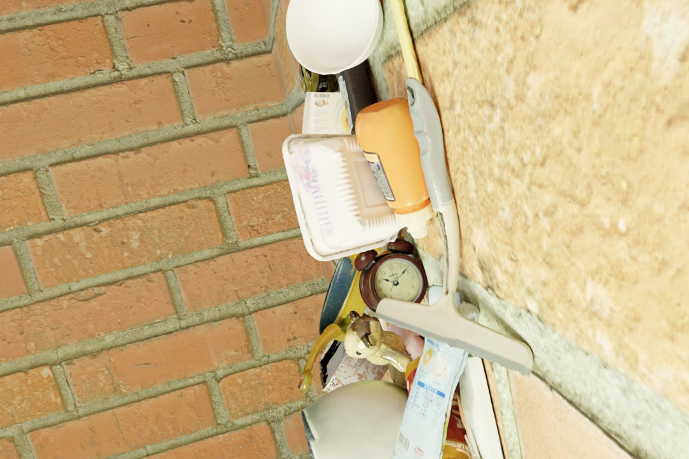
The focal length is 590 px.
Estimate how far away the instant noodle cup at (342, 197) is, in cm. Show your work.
Endpoints: (324, 134), (356, 254)
Physical size ≈ 13.7 cm
Size in the image = √((356 - 324)² + (254 - 134)²) = 124 px
Depth = focal length × physical size / size in the image = 590 × 13.7 / 124 = 65.2 cm
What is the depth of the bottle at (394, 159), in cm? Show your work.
Endpoints: (380, 102), (415, 239)
Physical size ≈ 14.7 cm
Size in the image = √((415 - 380)² + (239 - 102)²) = 141 px
Depth = focal length × physical size / size in the image = 590 × 14.7 / 141 = 61.5 cm
